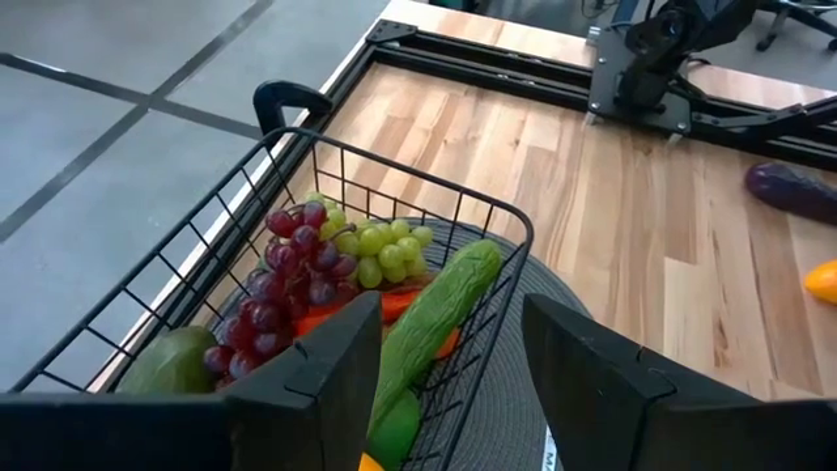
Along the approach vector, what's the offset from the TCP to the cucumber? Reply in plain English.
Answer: For the fingertips to be even with the cucumber, the arm must advance 15.2cm.
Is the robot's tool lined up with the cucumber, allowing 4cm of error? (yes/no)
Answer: No
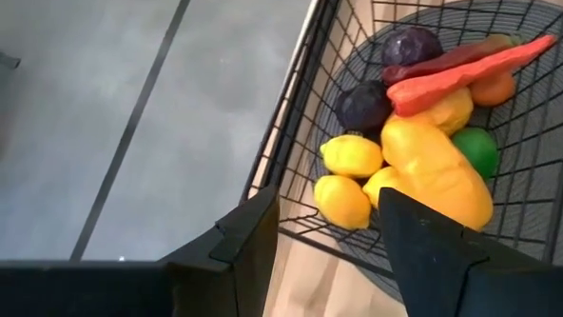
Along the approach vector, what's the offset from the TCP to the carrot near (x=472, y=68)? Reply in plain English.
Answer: For the fingertips to be even with the carrot near (x=472, y=68), the arm must advance 19.5cm.
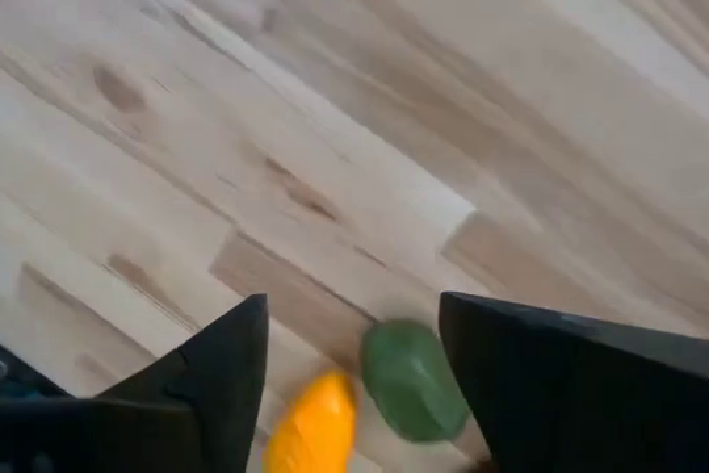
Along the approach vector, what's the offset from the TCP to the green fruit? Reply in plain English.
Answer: For the fingertips to be even with the green fruit, the arm must advance 8.2cm.
